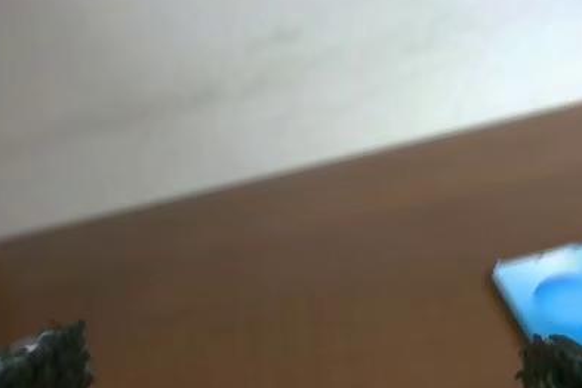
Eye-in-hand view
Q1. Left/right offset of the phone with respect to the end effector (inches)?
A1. Right: 6.8 inches.

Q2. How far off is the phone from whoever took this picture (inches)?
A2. Roughly 12.7 inches.

